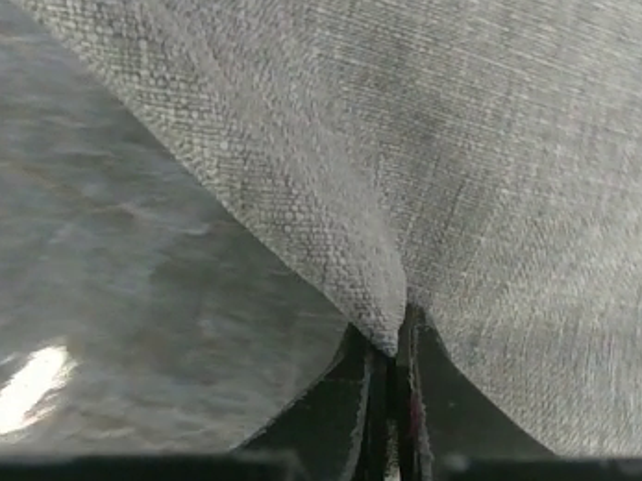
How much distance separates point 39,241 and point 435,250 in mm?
73

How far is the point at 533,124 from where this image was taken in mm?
139

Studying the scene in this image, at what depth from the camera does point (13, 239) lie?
0.13 metres

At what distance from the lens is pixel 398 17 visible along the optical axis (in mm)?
127

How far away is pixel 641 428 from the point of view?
0.16 meters

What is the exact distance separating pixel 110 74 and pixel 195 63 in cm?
1.3

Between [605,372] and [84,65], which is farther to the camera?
[605,372]

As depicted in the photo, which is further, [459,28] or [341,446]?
[459,28]

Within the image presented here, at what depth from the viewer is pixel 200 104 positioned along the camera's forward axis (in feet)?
0.38

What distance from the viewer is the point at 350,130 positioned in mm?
130

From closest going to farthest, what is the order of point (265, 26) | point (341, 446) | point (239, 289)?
point (341, 446) → point (265, 26) → point (239, 289)

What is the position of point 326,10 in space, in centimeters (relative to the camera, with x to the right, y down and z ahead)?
(0.1, -4.0, 12.4)

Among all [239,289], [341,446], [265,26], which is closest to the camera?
[341,446]

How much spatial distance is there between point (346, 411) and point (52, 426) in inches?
3.06

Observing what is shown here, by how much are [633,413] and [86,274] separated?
12.1cm

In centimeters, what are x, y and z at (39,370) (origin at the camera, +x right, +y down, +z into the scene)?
(-5.2, 2.4, 14.1)

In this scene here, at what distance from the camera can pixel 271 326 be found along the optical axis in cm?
14.9

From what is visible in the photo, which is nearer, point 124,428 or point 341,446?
point 341,446

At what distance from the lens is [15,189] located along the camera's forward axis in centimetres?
13.0

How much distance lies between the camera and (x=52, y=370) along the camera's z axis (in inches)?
5.56

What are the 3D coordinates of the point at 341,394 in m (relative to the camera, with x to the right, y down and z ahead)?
(0.003, 0.020, 0.097)

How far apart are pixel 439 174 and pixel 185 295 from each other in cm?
5.4

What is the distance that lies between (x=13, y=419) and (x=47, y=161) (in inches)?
1.95
